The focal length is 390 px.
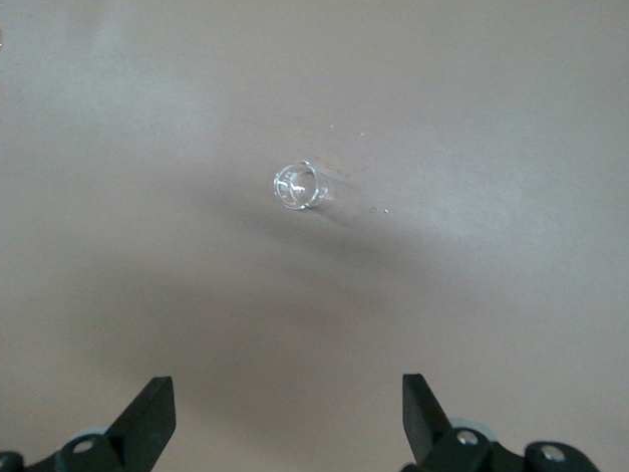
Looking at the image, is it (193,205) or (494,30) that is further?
(193,205)

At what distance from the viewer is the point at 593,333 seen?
386 mm

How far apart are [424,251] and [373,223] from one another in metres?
0.063

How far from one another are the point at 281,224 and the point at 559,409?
356mm

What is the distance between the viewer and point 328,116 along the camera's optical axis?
0.440 meters

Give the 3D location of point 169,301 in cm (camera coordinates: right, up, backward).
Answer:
(-18.8, -8.5, -50.2)

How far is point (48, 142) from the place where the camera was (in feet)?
1.755

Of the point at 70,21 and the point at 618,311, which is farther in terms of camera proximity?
the point at 70,21

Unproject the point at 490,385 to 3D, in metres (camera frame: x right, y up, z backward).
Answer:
(0.189, -0.160, -0.412)

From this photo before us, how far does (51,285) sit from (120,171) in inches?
7.84

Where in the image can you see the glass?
[296, 188]

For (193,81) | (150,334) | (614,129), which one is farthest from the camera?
(150,334)

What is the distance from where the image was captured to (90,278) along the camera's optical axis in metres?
0.530

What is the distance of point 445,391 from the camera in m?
0.423

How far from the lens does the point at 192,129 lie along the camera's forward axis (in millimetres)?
481

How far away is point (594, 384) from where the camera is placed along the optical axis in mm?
388

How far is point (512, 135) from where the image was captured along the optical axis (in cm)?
39.5

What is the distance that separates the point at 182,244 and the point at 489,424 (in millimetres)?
413
